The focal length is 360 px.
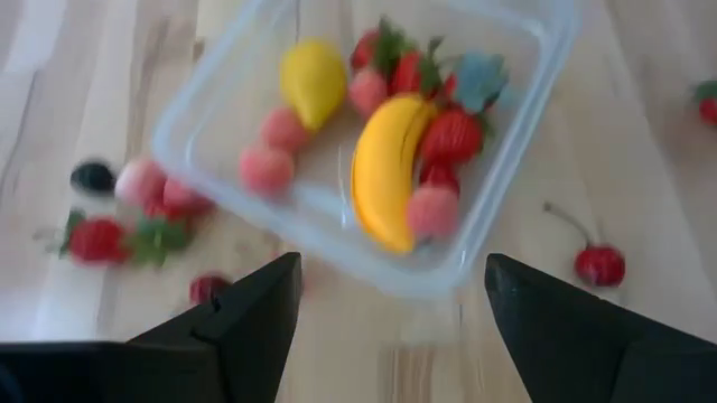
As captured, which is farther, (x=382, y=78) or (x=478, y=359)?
(x=382, y=78)

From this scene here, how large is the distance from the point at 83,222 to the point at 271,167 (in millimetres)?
124

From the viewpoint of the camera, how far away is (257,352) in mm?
74

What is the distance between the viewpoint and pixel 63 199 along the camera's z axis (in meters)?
0.260

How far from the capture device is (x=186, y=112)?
27.1 centimetres

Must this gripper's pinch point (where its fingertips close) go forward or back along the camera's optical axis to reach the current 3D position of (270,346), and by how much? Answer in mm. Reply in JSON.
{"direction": "back", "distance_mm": 29}

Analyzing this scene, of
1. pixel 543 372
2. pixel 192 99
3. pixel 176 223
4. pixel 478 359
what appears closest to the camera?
pixel 543 372

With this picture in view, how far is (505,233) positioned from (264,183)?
0.145 metres

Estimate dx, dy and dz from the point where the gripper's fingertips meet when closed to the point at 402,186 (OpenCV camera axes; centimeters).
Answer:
(1.2, -2.9, 8.7)

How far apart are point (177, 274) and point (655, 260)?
0.917 ft

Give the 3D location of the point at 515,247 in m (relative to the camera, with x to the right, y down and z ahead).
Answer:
(0.088, 0.025, 0.207)

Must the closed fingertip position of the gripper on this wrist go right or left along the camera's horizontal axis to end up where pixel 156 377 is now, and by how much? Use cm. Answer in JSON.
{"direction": "left", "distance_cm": 3.5}

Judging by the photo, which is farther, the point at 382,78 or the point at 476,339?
the point at 382,78

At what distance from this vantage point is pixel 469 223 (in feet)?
0.707

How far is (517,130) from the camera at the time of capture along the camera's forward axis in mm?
231

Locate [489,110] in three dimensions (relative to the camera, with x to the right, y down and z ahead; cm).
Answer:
(8.4, -6.2, 23.8)

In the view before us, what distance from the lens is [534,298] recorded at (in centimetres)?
8.0

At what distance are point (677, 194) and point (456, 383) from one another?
0.165m

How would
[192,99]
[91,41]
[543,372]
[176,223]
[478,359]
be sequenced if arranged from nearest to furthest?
[543,372] → [478,359] → [176,223] → [192,99] → [91,41]

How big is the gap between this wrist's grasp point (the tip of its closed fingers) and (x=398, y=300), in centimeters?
10.4

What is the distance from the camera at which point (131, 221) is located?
24.5cm

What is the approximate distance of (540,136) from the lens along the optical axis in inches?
8.95

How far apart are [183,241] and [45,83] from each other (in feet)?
0.698

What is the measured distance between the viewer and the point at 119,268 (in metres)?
0.236

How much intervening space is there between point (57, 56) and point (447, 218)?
35.6 centimetres

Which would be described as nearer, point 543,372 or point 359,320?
point 543,372

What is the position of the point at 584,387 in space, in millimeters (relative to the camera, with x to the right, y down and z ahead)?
(41, 34, 66)
